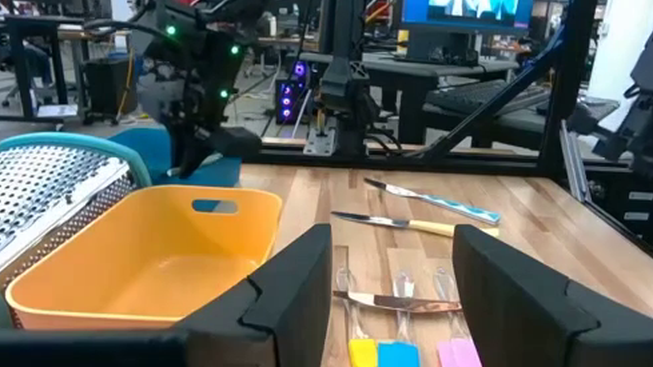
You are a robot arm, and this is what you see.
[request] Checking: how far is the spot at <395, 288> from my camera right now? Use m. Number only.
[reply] 0.367
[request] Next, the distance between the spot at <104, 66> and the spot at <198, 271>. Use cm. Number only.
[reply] 349.2
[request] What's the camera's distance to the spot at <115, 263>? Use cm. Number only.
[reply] 37.3
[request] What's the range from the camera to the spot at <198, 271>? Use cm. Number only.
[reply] 38.3
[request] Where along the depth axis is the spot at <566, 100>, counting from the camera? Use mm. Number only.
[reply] 663
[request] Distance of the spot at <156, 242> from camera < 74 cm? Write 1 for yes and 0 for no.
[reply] 1
